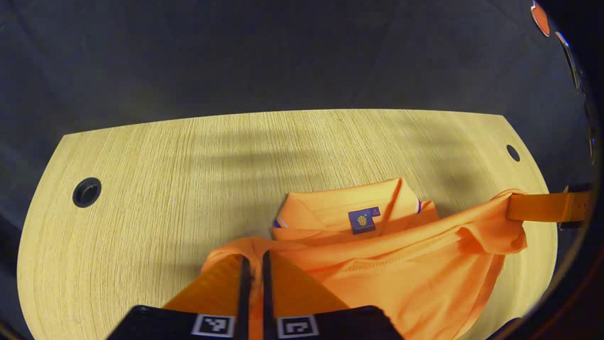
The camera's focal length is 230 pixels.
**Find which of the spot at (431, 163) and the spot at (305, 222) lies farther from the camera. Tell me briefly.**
The spot at (431, 163), I'd say.

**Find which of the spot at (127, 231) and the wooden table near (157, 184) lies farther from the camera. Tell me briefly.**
The wooden table near (157, 184), I'd say.

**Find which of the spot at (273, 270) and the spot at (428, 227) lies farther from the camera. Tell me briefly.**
The spot at (428, 227), I'd say.

